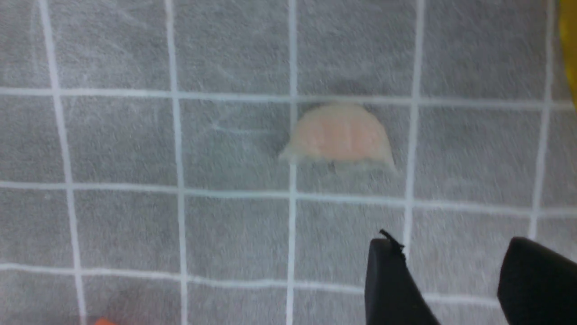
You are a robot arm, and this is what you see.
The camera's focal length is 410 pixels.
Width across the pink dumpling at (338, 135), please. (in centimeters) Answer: 2.7 cm
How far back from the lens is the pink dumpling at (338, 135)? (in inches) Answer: 6.4 in
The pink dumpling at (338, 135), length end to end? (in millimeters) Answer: 39 mm
